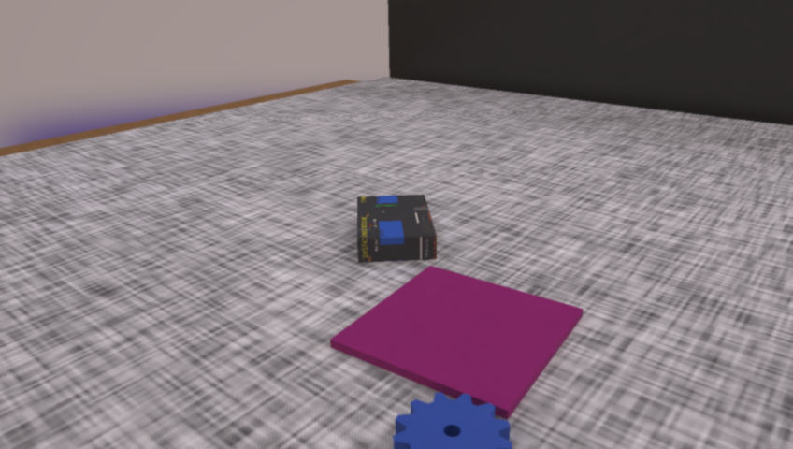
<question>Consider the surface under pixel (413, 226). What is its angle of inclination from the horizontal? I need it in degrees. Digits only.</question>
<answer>0</answer>
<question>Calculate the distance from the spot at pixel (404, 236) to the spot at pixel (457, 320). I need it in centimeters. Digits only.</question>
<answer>7.8</answer>
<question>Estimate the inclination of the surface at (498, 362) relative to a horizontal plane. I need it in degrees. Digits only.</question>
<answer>0</answer>
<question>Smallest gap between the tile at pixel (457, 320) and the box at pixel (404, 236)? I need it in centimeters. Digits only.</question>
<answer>1.5</answer>
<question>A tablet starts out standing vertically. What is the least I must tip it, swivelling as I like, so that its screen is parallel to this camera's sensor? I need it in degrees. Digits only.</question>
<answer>23</answer>
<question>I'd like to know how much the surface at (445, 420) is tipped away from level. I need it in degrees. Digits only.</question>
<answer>1</answer>
